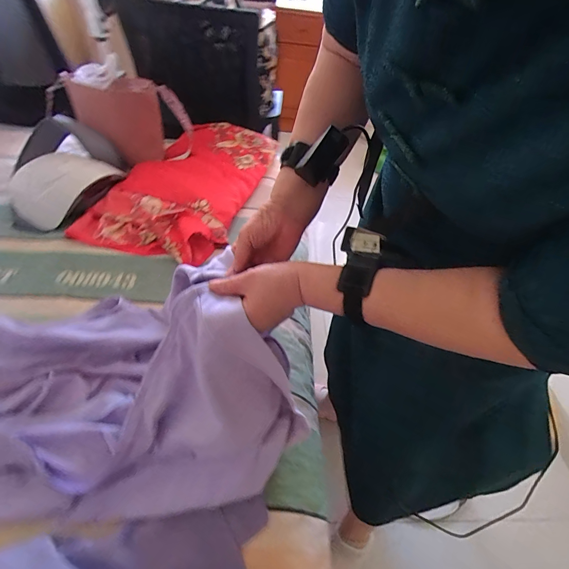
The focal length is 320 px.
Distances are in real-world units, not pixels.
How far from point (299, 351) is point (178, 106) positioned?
736mm

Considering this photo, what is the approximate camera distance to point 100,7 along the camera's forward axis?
65.44 inches

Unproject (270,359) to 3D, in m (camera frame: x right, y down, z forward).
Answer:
(-0.018, 0.094, 0.403)

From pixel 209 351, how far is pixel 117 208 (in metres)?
0.579

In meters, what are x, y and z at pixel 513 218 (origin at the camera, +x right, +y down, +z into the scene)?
(0.157, -0.045, 0.222)

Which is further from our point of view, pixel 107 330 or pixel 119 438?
pixel 107 330

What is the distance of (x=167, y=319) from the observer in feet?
2.012

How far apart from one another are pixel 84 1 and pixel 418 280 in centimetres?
228.5

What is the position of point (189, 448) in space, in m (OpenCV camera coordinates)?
(-0.131, 0.226, 0.447)

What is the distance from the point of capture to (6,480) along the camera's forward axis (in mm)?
417

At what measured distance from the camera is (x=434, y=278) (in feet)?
1.028

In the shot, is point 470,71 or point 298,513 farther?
point 298,513

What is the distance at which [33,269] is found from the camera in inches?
26.26

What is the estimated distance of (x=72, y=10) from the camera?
1826 millimetres

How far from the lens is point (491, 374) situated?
415mm

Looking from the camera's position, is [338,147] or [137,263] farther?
[137,263]

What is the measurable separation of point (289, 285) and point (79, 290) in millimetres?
506

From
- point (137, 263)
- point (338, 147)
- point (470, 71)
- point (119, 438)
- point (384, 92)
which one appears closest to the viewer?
point (470, 71)

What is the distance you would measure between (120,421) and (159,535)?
0.151 m

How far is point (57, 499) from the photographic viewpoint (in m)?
0.417

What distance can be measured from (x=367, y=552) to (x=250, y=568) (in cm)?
54.5

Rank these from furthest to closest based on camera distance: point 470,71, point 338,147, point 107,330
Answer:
1. point 107,330
2. point 338,147
3. point 470,71

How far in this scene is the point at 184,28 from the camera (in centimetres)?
109.3
